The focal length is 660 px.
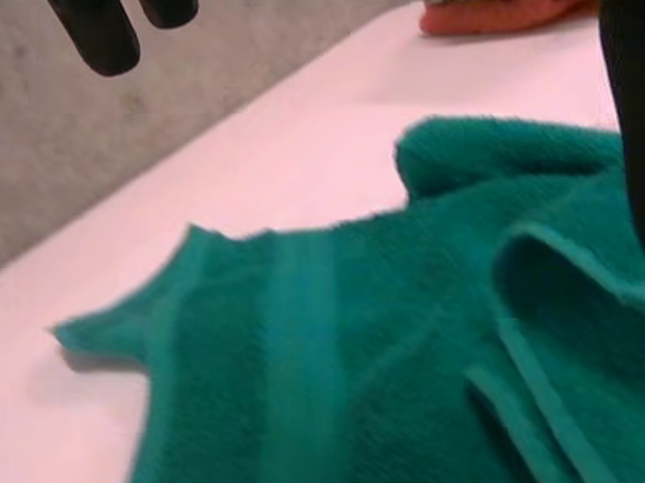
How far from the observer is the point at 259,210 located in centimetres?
49.6

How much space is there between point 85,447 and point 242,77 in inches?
22.00

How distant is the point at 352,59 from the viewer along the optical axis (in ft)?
2.588

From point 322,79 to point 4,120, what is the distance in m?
0.341

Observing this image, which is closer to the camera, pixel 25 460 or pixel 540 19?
pixel 25 460

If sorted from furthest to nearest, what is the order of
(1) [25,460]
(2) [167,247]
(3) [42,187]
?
1. (3) [42,187]
2. (2) [167,247]
3. (1) [25,460]

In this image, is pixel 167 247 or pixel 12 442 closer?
pixel 12 442

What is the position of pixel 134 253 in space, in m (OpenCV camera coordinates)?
(-0.149, 0.009, 0.530)

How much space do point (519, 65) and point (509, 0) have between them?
3.26 inches

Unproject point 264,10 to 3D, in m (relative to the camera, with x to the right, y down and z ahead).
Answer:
(-0.074, -0.293, 0.816)

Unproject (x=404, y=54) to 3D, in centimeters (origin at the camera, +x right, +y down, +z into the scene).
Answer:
(9.1, -20.8, 71.0)

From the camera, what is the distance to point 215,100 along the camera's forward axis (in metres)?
0.785

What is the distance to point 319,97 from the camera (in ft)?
2.294

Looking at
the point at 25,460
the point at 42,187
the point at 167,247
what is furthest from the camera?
the point at 42,187

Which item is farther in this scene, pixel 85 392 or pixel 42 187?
pixel 42 187

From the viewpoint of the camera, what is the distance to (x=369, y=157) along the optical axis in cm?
49.7

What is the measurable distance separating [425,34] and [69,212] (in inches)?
17.18

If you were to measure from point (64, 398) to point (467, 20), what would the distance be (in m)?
0.493

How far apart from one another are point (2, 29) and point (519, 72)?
18.90 inches

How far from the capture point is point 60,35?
659 mm

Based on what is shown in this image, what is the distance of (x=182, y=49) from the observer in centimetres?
74.7

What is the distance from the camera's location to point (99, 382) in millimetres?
383

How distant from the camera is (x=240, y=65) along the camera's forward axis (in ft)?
2.626
